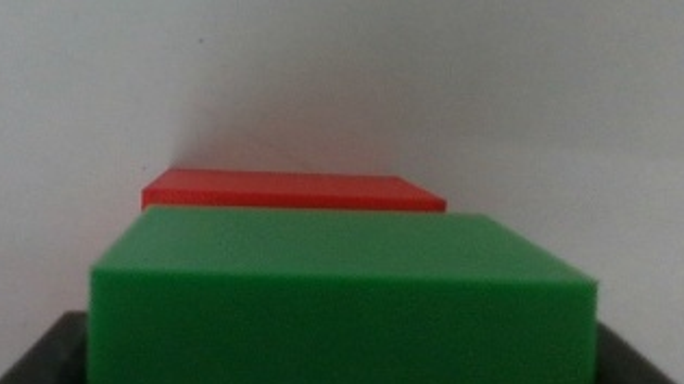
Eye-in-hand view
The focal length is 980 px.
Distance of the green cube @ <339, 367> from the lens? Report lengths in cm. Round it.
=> About 10 centimetres from the camera.
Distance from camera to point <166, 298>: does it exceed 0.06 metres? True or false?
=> true
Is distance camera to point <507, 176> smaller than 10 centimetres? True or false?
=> false
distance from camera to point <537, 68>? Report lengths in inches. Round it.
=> Maybe 8 inches.
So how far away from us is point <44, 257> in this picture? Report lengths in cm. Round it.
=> Point <44, 257> sits about 20 centimetres away.
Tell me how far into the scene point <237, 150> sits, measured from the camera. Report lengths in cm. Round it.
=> Roughly 20 centimetres from the viewpoint.
